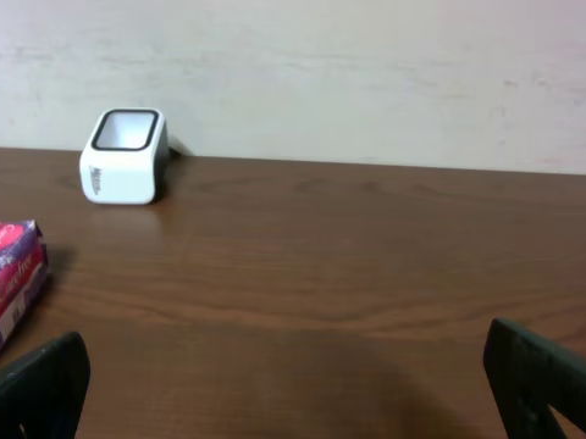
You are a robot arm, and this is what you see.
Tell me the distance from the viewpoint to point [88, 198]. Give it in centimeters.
About 47.1 centimeters.
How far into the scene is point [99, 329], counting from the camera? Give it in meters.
About 0.309 meters.
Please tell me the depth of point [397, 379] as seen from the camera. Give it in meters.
About 0.284 meters.
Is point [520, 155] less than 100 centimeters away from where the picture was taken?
Yes.
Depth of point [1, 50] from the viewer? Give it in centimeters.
About 54.3 centimeters.
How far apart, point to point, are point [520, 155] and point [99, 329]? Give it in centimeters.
About 60.3 centimeters.
